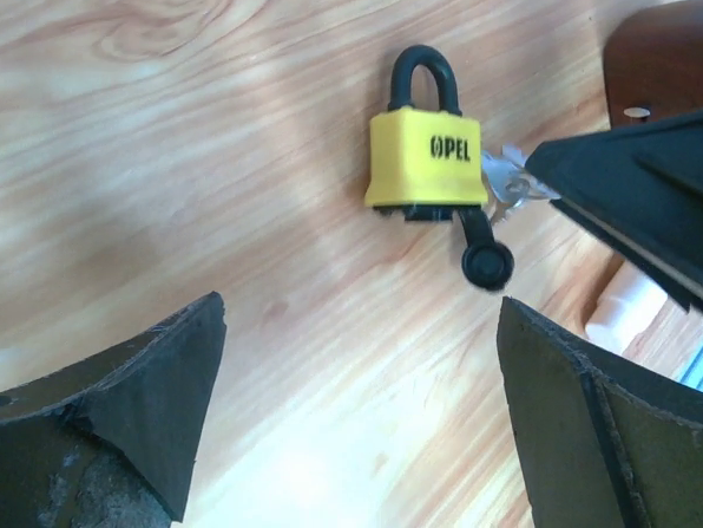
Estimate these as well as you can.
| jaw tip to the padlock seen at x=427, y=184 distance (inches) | 2.3 |
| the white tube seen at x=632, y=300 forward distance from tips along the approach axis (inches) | 3.4 |
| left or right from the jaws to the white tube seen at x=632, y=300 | right |
